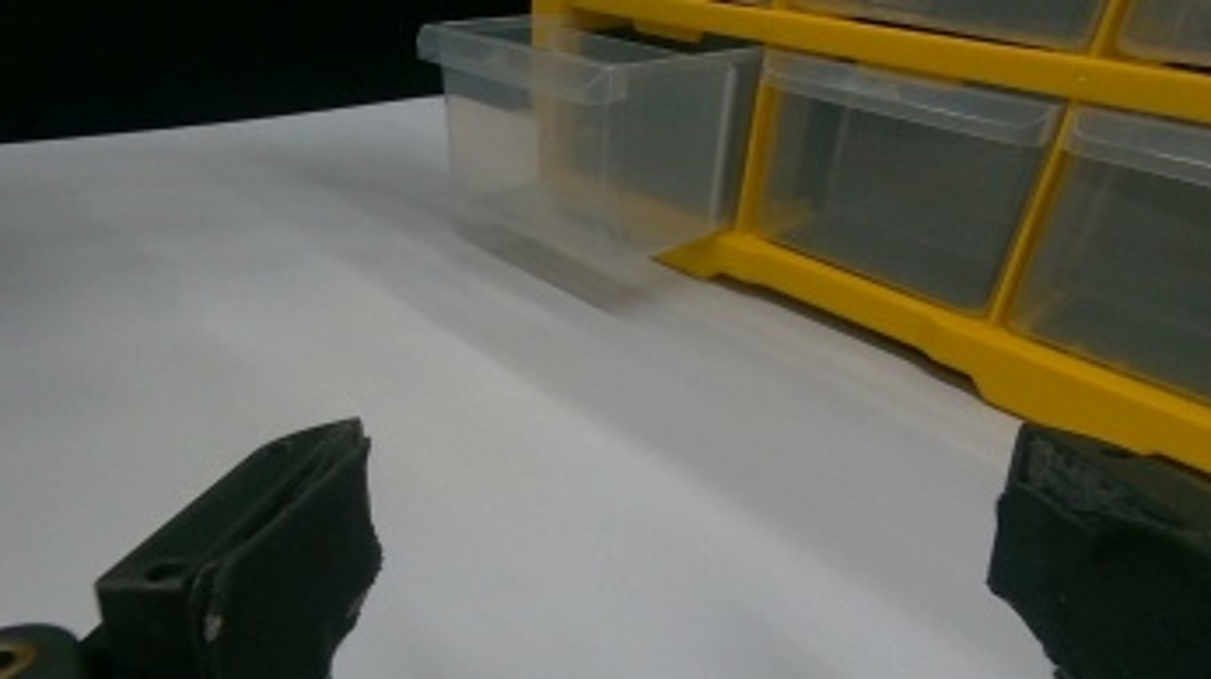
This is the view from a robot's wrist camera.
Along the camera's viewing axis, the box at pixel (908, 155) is 289 mm out.
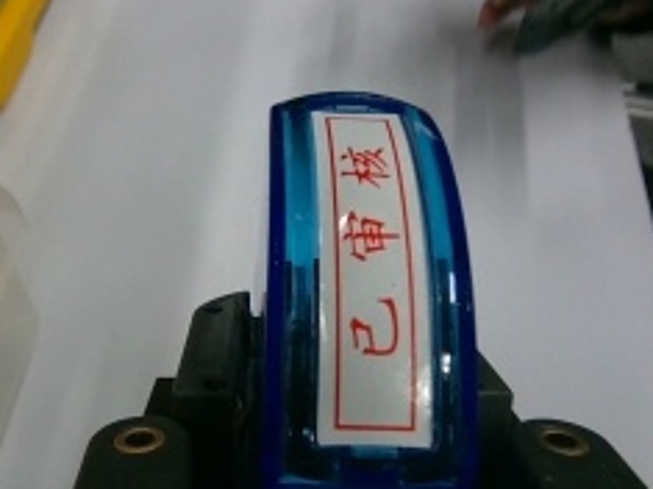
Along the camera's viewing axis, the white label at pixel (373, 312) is 72 mm out.
